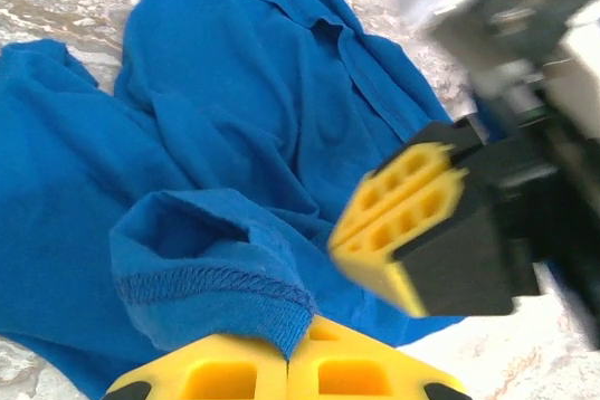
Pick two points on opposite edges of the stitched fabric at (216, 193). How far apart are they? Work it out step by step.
Real size ≈ 38.0 cm
Edges: (6, 337), (409, 61)
Size in pixels = √((409 - 6)² + (337 - 61)²) = 488 px
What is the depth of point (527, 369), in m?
0.347
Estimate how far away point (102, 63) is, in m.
0.343
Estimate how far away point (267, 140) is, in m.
0.316
